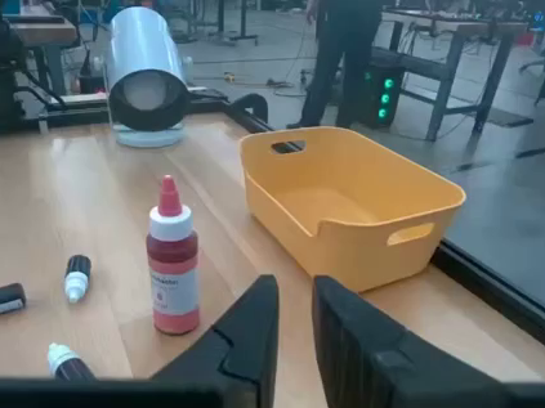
What horizontal direction, left or right, takes the yellow plastic bin seen at (353,206) to the small vial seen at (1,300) in this picture?
Left.
Is the 10 inches opening of the gripper too small for the yellow plastic bin seen at (353,206)? Write 1 for yes and 0 for no.
0
If the small vial is your reference, is the yellow plastic bin seen at (353,206) up or down in this image?
Up.
What depth direction, closer to the camera or farther from it, takes the small vial to the yellow plastic bin seen at (353,206)?
Farther.
